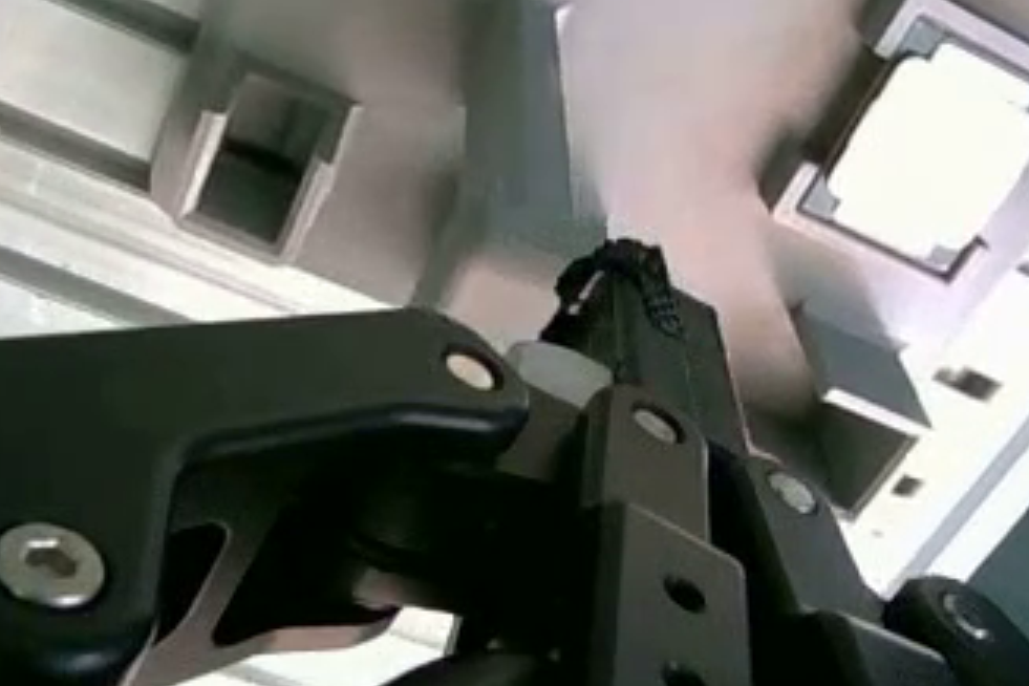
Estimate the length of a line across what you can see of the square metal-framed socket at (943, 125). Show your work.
Actual size ≈ 6.4 cm
Endpoints: (865, 260), (1000, 29)
Apparent size = √((1000 − 865)² + (260 − 29)²) = 268 px
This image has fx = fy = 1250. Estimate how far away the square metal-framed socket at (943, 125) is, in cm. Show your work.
Depth = focal length × actual size / apparent size = 1250 × 6.4 / 268 = 29.9 cm
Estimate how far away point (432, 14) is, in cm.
29.7
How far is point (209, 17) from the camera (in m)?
0.296
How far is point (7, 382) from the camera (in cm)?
8.7
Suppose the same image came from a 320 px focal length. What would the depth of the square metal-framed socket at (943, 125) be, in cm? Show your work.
Depth = focal length × actual size / apparent size = 320 × 6.4 / 268 = 7.6 cm
